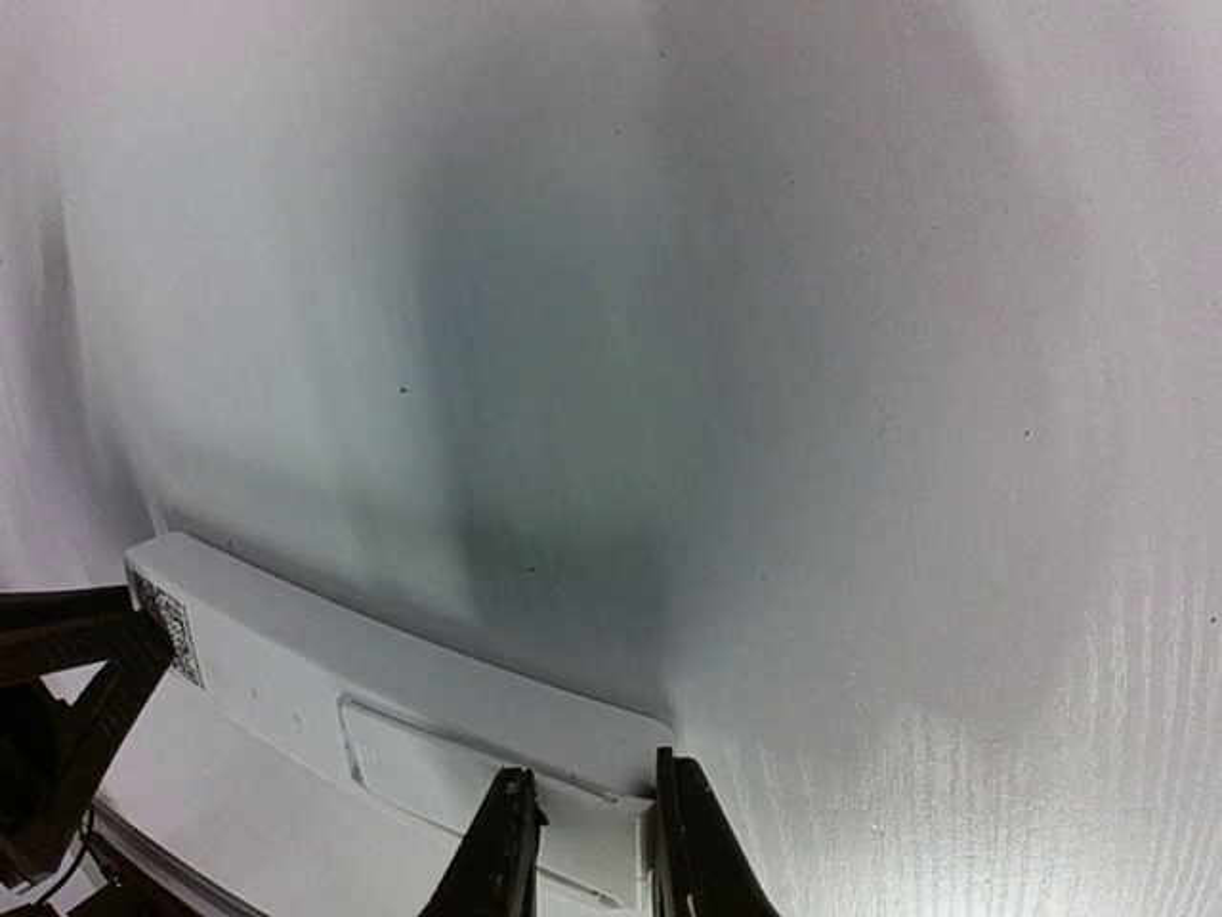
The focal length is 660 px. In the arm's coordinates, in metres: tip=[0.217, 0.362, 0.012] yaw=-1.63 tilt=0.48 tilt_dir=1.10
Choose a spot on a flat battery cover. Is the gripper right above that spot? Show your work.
Flat battery cover: at (430, 767)
Spot straight below the gripper: (593, 794)
Error right in the image ≈ -0.029 m
Error up in the image ≈ -0.002 m
Image right, in the arm's axes = (cos(yaw), sin(yaw)) = (cos(-1.63), sin(-1.63)) = (-0.059, -0.998)
Image up, in the arm's axes = (-sin(yaw), cos(yaw)) = (0.998, -0.059)
Move = error right × image right + error up × image up = -0.029 × (-0.059, -0.998) + (-0.002) × (0.998, -0.059) = (0.000, 0.029) m
New position = tip + move = (0.217, 0.362) + (0.000, 0.029) = (0.217, 0.391) m
Distance to move = √(0.000² + 0.029²) = 0.029 m
Lined up (within 0.02 m)? 0.029 ≥ 0.02, so no
